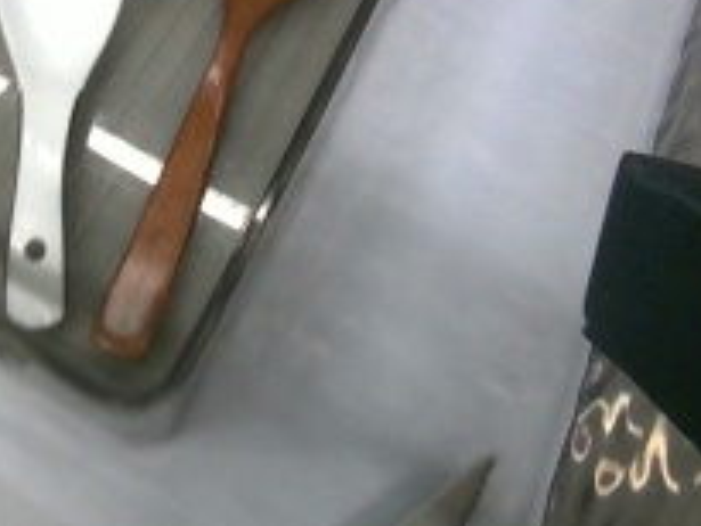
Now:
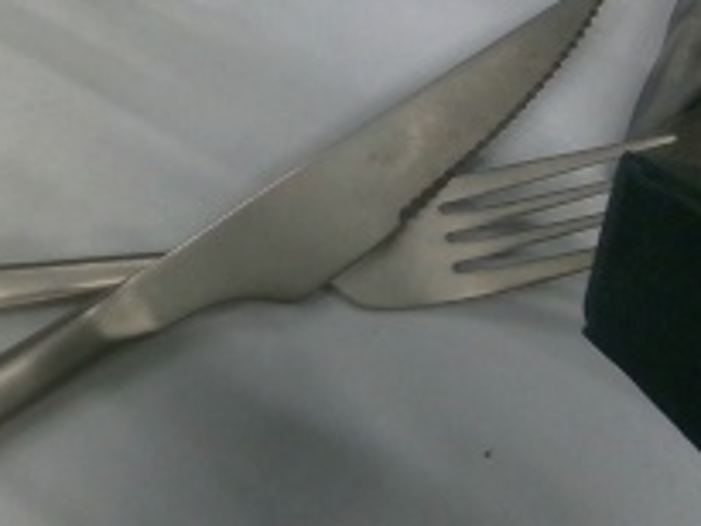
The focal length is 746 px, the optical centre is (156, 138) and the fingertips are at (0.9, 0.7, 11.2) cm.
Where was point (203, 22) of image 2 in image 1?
[138, 482]
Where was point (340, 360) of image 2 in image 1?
out of view
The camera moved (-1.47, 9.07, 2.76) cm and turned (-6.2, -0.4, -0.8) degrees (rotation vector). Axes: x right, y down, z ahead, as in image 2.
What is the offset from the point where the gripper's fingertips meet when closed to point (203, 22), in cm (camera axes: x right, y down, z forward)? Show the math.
Same point in image 1: (138, 482)
Lens distortion: small
With the camera's turn undone = (138, 482) rotated by (6.2, 0.4, 0.8) degrees = (140, 388)
Disparity in y = 388 − 22 = 366 px
Pixels from centre = 388 − 138 = 250 px
Depth = (focal length × move down − pixels from centre × move ahead) / disparity = (746 × 9.07 − 250 × 2.76) / 366 = (6766.22 − 690) / 366 = 6076.22 / 366 = 16.6 cm
Right of the camera = (x − centre x) × depth / focal length = (203 − 156) × 16.6 / 746 = 1.0 cm
Down from the camera = (y − centre y) × depth / focal length = (22 − 138) × 16.6 / 746 = -2.6 cm
From the fingertips = (right, down, depth) − fingertips = (1.0, -2.6, 16.6) − (0.9, 0.7, 11.2) = (0.1, -3.3, 5.4) cm
Would closing now pinch that exact spot? no
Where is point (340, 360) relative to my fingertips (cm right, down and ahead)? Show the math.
Same point in image 1: out of view, so can't triangulate
Estimated depth ≈ 13.7 cm
Right of the camera = (x − centre x) × depth / focal length = (340 − 156) × 13.7 / 746 = 3.4 cm
Down from the camera = (y − centre y) × depth / focal length = (360 − 138) × 13.7 / 746 = 4.1 cm
From the fingertips = (right, down, depth) − fingertips = (3.4, 4.1, 13.7) − (0.9, 0.7, 11.2) = (2.5, 3.4, 2.5) cm
Would closing now pinch that exact spot? no
